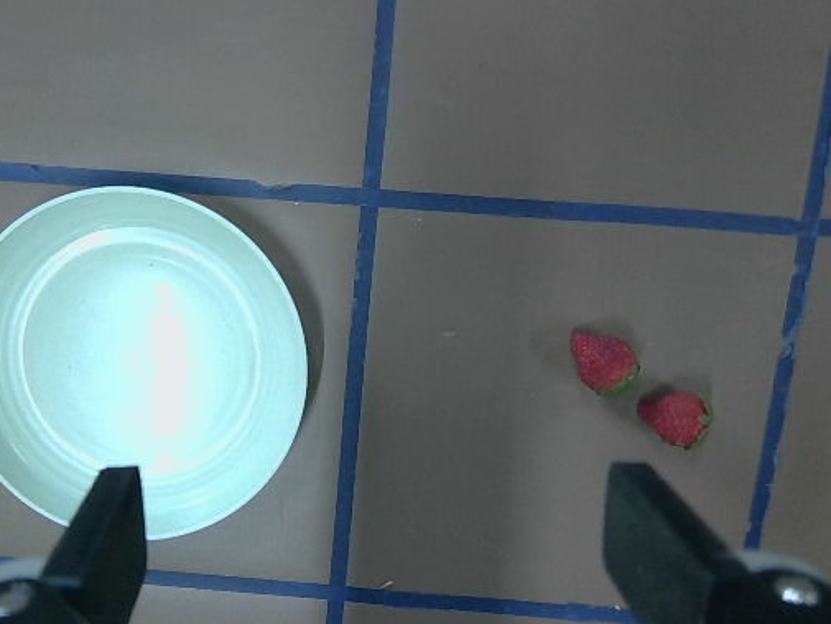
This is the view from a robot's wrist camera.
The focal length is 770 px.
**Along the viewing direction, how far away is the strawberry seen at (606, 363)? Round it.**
41 cm

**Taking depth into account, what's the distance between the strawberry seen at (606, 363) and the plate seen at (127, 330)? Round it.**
26 cm

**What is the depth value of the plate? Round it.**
43 cm

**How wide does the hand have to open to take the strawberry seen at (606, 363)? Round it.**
3 cm

